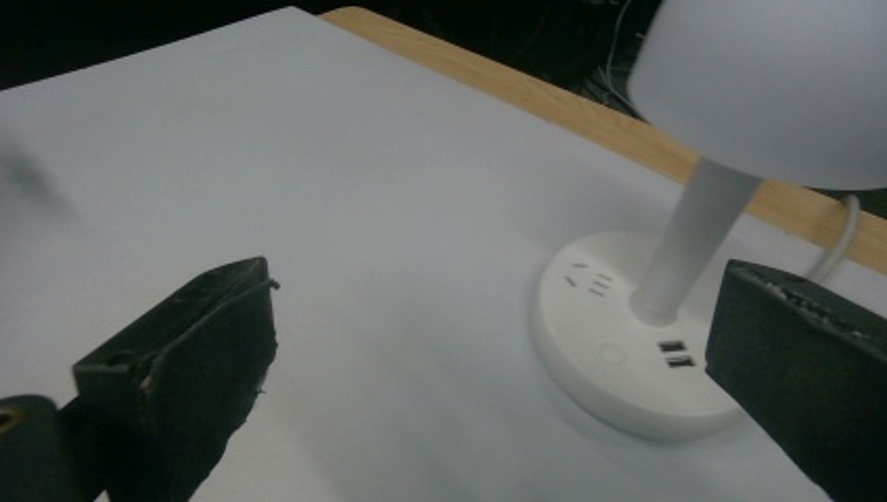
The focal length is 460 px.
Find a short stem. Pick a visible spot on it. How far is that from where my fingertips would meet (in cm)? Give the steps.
Where the fingertips would meet: pixel (478, 277), depth ~ 11.2 cm
Short stem: pixel (695, 237), depth ~ 18.6 cm
Ahead = object depth - fingertip depth = 18.6 - 11.2 = 7.4 cm
Right of the fingertips ~ 9.5 cm
Down from the fingertips ~ -1.2 cm
Straight-line distance = sqrt(ahead**2 + right**2 + down**2) = sqrt(7.4**2 + 9.5**2 + (-1.2)**2) = 12.1 cm
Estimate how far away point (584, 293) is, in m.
0.240
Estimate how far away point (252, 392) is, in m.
0.078
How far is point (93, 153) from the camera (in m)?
0.362
